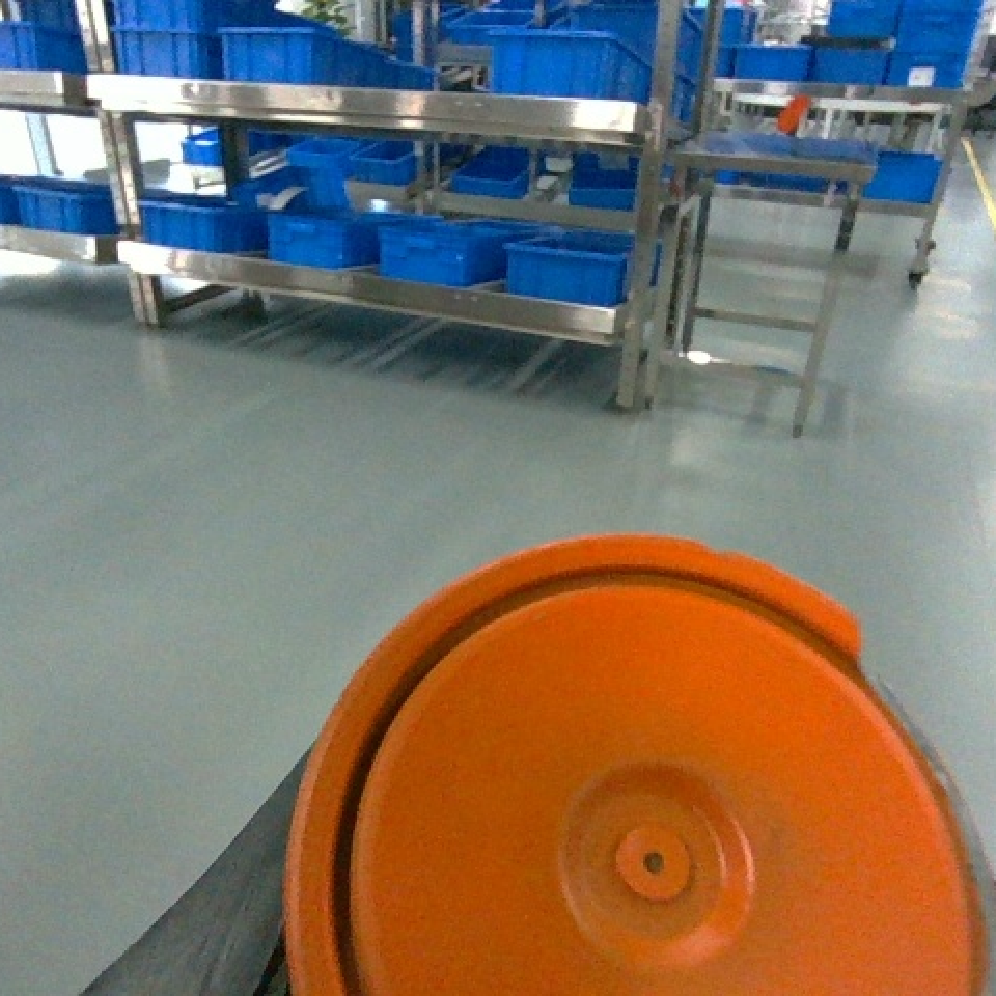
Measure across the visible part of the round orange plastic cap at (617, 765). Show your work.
Real span ≈ 5.4 cm
Endpoints: (308, 765), (941, 765)
Span in the image = 941 - 308 = 633 px
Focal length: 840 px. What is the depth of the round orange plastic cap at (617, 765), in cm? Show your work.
Depth = focal length · real span / span in the image = 840 · 5.4 / 633 = 7.2 cm
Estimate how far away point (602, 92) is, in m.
2.158
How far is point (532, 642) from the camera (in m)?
0.071
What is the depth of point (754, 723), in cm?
7.1
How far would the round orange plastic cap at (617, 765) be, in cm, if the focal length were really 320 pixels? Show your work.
Depth = focal length · real span / span in the image = 320 · 5.4 / 633 = 2.7 cm
